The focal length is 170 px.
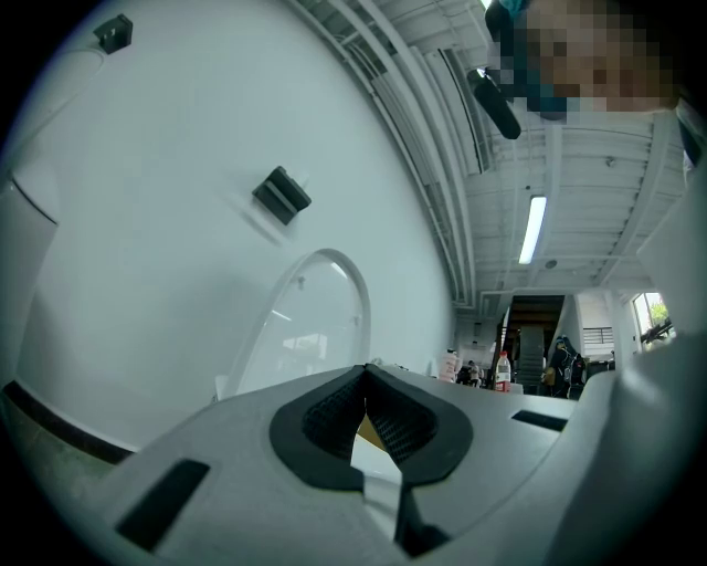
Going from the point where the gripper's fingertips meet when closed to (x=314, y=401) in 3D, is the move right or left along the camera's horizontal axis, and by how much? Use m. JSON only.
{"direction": "left", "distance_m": 0.026}

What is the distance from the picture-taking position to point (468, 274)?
2794mm

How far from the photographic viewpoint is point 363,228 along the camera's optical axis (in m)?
0.951

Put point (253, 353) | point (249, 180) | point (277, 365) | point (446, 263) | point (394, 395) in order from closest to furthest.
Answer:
point (394, 395), point (253, 353), point (277, 365), point (249, 180), point (446, 263)

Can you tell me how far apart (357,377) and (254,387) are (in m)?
0.325

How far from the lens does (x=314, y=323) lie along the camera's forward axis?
44.7 centimetres

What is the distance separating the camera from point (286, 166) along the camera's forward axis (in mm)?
570

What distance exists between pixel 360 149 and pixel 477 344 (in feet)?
17.714

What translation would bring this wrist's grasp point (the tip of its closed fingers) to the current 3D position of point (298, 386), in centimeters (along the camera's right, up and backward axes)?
(-3.7, 0.0, 3.5)

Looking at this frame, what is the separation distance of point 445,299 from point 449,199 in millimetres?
1679

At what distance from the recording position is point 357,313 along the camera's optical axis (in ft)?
1.966

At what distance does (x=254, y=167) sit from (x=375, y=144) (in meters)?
1.089

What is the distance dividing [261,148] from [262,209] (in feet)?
0.850

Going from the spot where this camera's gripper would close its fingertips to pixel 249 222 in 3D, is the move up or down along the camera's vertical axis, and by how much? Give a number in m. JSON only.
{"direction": "up", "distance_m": 0.249}

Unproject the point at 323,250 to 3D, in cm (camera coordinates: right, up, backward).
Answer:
(-10.0, 9.7, -48.7)

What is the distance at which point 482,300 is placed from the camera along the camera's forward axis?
351.6 cm

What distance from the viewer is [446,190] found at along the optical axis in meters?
1.612

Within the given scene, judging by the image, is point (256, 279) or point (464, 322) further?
point (464, 322)

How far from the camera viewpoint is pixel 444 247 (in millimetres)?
2370

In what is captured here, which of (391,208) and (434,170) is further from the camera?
(434,170)

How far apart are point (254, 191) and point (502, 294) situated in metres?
4.524

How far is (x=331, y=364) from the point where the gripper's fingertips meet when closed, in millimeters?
410

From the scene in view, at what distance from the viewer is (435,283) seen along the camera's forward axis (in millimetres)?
2170

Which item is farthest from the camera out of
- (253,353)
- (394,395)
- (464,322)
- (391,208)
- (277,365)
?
(464,322)

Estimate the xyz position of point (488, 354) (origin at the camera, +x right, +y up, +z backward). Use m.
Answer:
(3.821, -2.073, -3.870)

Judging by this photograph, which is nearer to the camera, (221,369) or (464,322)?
(221,369)

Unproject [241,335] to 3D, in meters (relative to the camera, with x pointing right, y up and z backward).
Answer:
(-0.352, -0.162, -0.440)
